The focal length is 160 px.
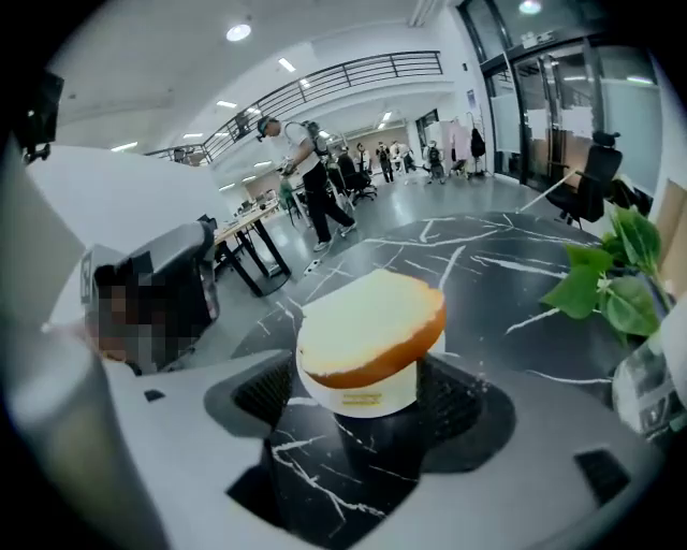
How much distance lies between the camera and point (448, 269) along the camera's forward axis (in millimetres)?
211

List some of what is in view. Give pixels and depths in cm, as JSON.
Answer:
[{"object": "plate", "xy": [376, 403], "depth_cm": 10.8}, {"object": "standing person", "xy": [311, 177], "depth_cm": 150.8}]

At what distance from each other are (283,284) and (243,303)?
1.755 feet

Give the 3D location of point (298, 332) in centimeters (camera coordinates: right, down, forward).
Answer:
(-6.4, 7.8, 20.1)

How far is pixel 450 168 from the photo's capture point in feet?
11.013

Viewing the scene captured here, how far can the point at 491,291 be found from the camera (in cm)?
15.8

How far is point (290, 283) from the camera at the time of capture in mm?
1649

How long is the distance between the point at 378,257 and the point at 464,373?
24.4cm

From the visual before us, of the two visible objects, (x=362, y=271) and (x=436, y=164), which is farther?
(x=436, y=164)

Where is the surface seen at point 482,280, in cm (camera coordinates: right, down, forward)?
(17.4, 1.0, 17.5)

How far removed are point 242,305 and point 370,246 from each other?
1.789m

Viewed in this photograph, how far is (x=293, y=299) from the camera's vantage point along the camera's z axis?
0.855ft

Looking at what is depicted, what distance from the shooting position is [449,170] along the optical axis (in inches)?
134.51

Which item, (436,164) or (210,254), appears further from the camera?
(436,164)

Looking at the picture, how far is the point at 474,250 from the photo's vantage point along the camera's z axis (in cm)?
22.1

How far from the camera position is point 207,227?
0.359 feet

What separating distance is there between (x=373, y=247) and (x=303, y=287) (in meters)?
0.154

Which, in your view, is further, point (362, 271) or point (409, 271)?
point (362, 271)
